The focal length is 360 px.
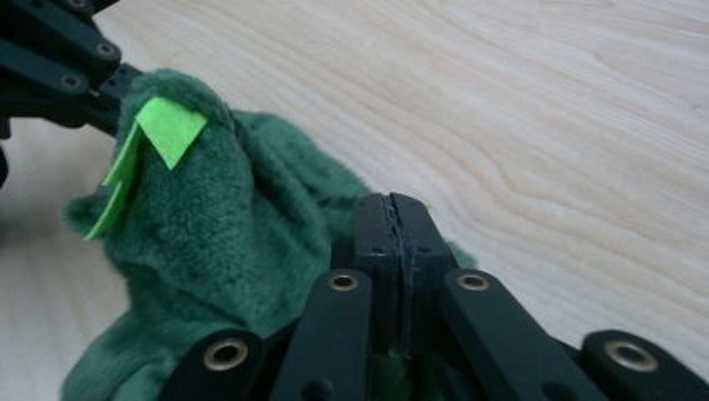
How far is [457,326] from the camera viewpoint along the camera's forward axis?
61mm

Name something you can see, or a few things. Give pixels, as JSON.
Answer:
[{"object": "heaped cloth", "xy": [216, 226]}]

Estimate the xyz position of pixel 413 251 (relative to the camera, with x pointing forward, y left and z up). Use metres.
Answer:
(0.079, -0.013, -0.011)

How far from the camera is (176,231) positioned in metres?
0.126

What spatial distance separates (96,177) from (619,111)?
316mm

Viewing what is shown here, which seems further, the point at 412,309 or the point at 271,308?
the point at 271,308

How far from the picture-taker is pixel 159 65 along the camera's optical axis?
11.97 inches

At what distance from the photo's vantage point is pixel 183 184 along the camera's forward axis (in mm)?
122

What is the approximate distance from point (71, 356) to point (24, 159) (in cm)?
18.1

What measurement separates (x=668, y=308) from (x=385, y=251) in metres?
0.125

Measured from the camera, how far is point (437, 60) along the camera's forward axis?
0.236 m

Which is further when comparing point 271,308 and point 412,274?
point 271,308

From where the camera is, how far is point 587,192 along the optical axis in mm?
165

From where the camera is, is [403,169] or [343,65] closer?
[403,169]

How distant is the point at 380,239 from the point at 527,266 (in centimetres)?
9.7

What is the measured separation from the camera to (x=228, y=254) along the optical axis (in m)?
0.129

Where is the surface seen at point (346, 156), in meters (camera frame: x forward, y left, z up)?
(0.206, 0.004, 0.025)

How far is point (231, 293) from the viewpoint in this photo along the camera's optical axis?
0.114m
